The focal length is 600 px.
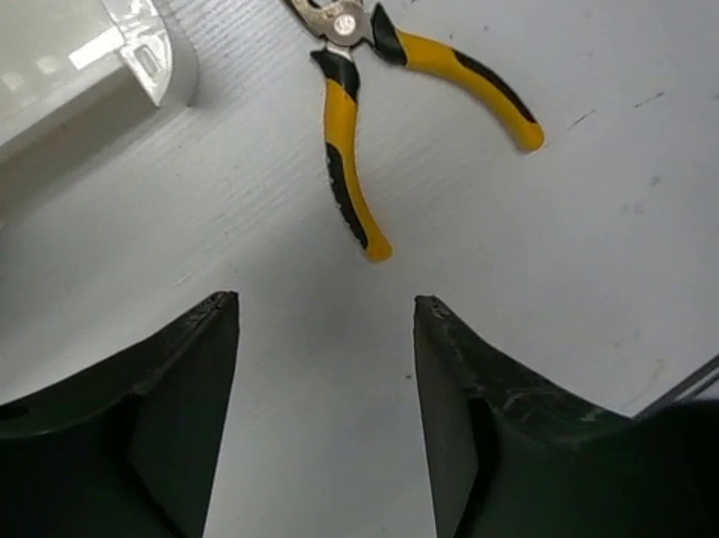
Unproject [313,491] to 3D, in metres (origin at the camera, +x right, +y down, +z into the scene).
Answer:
(-0.024, 0.115, 0.313)

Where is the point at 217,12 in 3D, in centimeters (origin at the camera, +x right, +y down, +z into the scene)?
(-6.0, -10.9, 24.5)

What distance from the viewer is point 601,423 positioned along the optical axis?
0.241ft

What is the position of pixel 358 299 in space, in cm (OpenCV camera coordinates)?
(0.0, 1.4, 28.9)

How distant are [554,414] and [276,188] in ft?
0.687

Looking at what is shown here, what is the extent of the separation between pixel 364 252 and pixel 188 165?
0.089 metres

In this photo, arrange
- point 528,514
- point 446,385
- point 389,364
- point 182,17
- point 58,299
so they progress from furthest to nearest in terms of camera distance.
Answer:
point 389,364 > point 58,299 > point 182,17 > point 446,385 > point 528,514

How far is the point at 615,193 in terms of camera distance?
0.296 m

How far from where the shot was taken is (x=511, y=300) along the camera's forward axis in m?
0.302

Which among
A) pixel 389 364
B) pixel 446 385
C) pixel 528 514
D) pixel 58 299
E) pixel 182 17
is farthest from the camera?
pixel 389 364

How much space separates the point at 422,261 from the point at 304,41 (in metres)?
0.115

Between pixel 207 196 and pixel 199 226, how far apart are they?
0.047 feet

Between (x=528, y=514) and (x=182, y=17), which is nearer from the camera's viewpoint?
(x=528, y=514)

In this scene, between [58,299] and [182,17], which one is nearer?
[182,17]

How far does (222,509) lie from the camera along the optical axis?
1.009ft

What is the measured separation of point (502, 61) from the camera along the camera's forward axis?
0.270 metres

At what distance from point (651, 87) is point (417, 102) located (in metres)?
0.116

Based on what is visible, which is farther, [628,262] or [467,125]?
[628,262]

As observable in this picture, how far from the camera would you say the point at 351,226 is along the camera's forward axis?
0.889 ft

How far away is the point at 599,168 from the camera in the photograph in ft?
0.955

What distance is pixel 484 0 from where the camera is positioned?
0.857 feet

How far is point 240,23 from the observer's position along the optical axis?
0.248m

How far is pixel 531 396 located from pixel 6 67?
0.250 m
